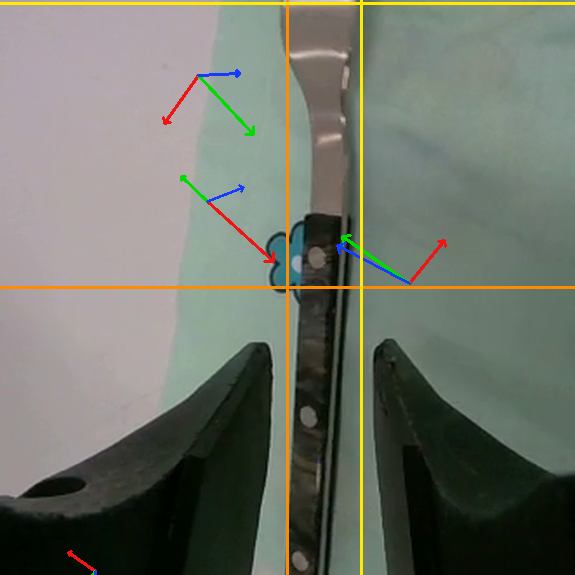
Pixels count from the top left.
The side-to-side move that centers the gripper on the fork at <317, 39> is 0.002 m to the left.
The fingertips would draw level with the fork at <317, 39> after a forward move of 0.083 m.
